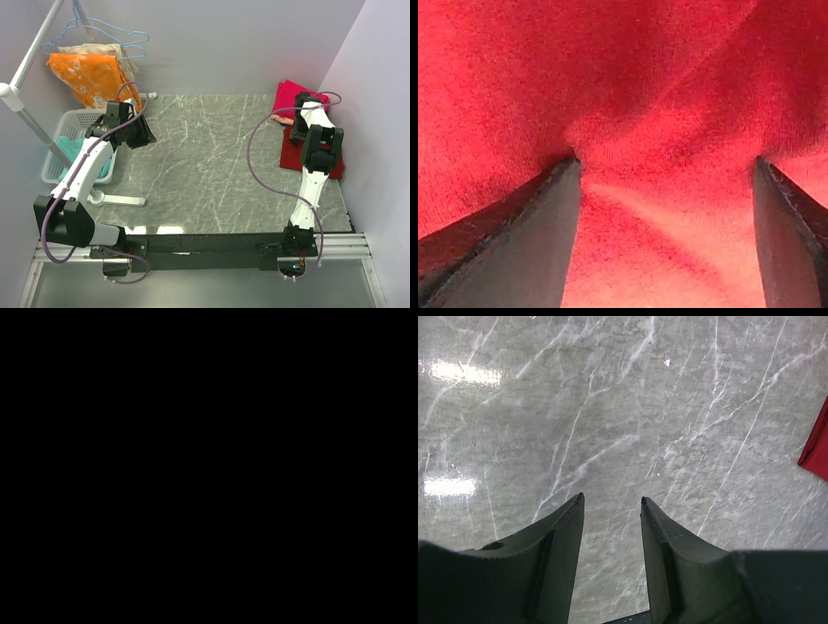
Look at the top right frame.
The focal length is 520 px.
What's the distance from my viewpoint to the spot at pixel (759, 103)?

14.2 cm from the camera.

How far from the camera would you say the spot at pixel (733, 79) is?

Roughly 13.9 cm from the viewpoint.

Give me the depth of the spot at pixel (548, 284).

I'd say 12.1 cm.

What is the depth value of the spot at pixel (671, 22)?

Somewhere near 12.8 cm.

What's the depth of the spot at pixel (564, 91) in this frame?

Close to 13.2 cm.

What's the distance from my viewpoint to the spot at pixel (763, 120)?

The camera is 14.4 cm from the spot at pixel (763, 120).

